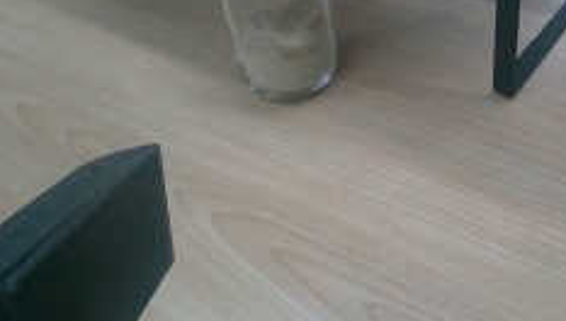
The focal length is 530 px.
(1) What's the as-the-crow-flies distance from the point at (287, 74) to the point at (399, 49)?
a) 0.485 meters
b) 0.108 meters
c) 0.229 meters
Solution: b
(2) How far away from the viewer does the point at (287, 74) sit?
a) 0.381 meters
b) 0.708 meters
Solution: a
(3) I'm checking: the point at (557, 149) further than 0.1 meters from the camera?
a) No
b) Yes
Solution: b
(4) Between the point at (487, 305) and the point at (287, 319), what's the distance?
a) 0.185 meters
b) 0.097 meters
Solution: b
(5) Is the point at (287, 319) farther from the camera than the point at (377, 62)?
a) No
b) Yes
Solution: a
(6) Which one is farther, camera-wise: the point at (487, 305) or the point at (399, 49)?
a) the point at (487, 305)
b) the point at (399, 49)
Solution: b
